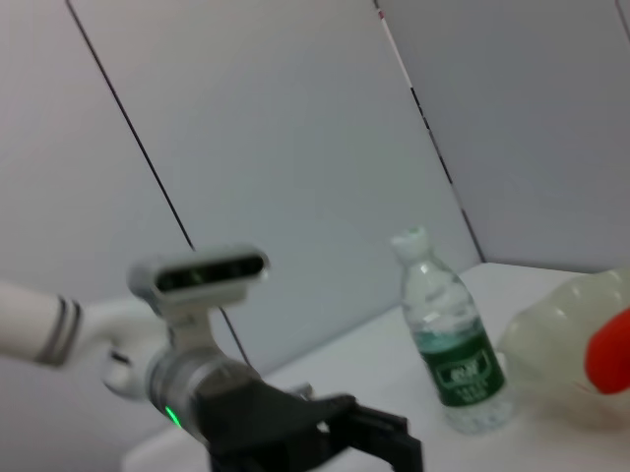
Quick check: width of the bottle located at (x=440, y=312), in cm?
5.7
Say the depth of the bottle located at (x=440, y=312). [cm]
48.3
